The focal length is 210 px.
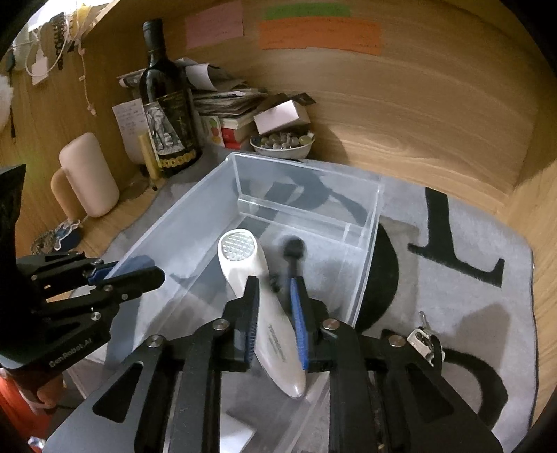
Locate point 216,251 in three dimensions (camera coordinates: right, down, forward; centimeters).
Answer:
(-6.1, 2.2, 22.8)

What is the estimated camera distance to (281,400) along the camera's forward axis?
0.406 ft

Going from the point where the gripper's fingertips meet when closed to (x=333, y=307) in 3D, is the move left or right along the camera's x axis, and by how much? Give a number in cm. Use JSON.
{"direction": "right", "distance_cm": 5.3}

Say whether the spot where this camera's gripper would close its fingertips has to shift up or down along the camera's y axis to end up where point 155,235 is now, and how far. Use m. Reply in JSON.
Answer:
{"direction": "up", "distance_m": 0.033}

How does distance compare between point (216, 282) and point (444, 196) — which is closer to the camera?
point (216, 282)

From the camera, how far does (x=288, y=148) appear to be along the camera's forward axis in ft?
1.011

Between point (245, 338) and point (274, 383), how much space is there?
0.097 metres

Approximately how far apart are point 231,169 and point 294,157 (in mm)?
134

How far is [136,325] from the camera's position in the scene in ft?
0.547

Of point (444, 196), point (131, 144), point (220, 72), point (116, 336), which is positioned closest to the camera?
point (116, 336)

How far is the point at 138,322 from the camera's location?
0.554 feet

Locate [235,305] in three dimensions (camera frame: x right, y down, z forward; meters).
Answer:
(-0.017, 0.034, 0.095)

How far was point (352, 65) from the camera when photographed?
0.250 meters

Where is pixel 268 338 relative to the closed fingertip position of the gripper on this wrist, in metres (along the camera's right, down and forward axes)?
(-0.004, 0.038, 0.007)

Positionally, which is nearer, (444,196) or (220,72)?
(444,196)

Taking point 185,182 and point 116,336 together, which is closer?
point 116,336

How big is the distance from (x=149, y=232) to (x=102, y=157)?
0.909 ft

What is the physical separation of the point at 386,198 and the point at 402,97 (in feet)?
0.575

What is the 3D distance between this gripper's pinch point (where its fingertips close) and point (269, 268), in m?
0.081

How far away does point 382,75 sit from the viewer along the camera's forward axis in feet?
0.780

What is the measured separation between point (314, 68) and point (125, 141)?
39.9 cm

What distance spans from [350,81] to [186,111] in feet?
0.860

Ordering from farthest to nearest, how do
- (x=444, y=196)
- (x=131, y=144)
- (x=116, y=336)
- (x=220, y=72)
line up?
(x=131, y=144)
(x=220, y=72)
(x=444, y=196)
(x=116, y=336)

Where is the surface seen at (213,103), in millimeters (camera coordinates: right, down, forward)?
(-90, -193, 277)

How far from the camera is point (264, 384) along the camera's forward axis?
0.133 meters

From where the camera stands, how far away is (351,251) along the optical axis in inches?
8.54

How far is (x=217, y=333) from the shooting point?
0.241 ft
